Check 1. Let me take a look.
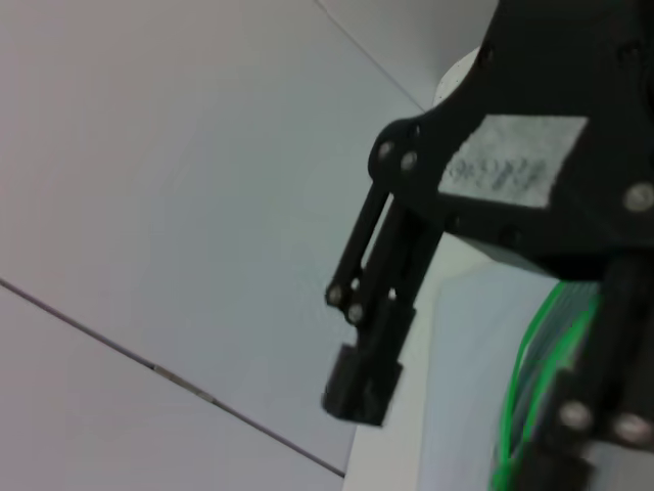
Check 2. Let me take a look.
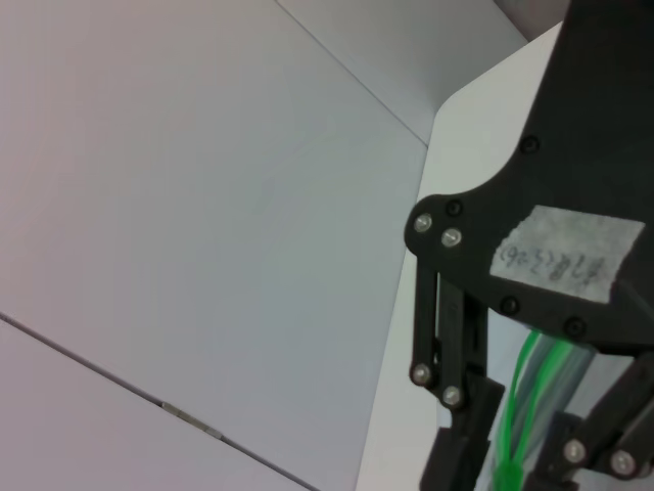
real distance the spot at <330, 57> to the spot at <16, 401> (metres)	0.403
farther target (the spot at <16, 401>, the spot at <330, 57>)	spot at <330, 57>
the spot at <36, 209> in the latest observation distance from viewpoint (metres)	0.364
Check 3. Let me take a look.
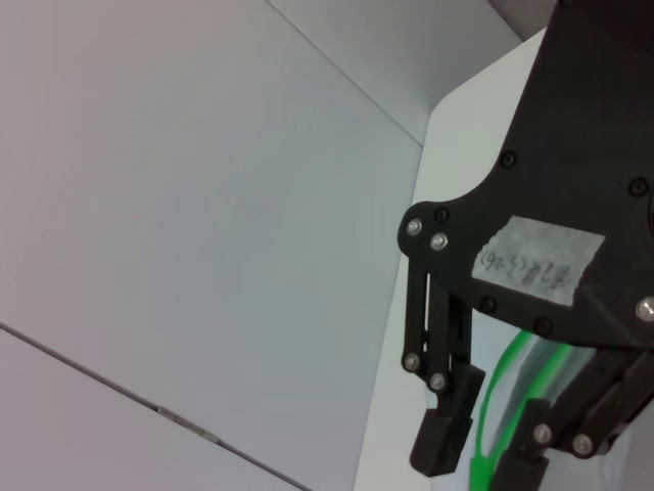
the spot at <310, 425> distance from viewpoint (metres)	0.455
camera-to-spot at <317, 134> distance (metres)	0.557
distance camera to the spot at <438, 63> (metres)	0.738
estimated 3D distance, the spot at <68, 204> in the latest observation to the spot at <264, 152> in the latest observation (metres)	0.170
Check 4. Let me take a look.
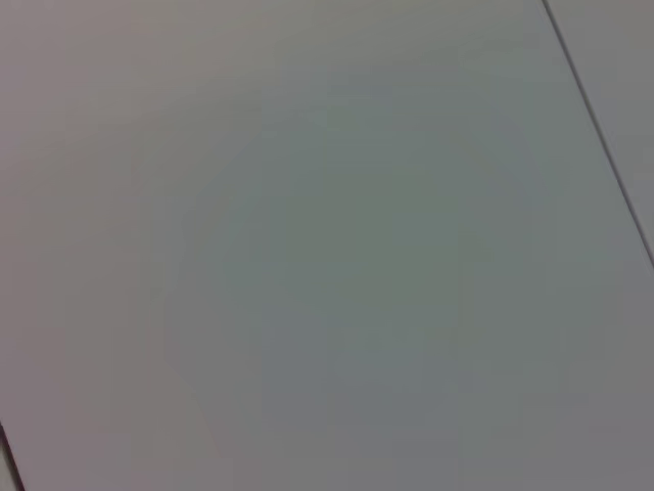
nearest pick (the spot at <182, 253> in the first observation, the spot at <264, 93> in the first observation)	spot at <182, 253> in the first observation
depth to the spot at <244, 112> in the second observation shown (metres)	0.495
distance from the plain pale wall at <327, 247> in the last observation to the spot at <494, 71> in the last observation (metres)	0.161
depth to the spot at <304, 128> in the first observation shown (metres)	0.526
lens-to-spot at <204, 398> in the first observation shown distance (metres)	0.400
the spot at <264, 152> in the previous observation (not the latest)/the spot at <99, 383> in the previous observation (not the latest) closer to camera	spot at <99, 383> in the previous observation (not the latest)
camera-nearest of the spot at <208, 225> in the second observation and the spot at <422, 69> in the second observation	spot at <208, 225> in the second observation
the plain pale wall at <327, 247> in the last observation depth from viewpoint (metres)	0.351
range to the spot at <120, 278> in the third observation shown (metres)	0.393
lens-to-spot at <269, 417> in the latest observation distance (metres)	0.329
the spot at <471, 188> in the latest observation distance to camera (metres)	0.381
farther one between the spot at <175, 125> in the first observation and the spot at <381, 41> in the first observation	spot at <381, 41> in the first observation
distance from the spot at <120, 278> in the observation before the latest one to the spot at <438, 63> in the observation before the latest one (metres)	0.496
